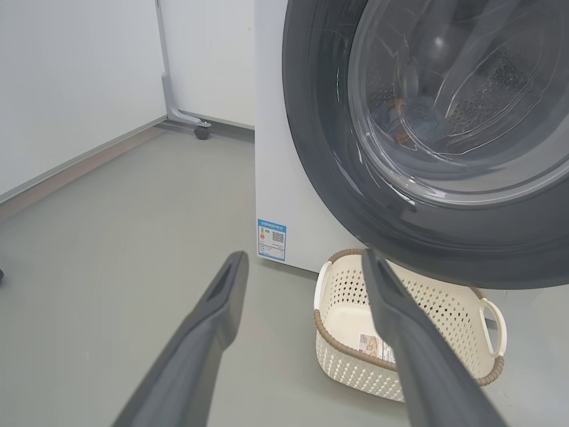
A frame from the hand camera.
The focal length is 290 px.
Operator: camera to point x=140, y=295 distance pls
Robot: 23.0 in
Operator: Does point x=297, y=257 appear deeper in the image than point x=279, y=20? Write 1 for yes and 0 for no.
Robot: 1
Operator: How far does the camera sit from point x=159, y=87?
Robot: 39.9 in
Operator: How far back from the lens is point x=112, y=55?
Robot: 32.4 in
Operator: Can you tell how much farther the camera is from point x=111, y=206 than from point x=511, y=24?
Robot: 17.4 in
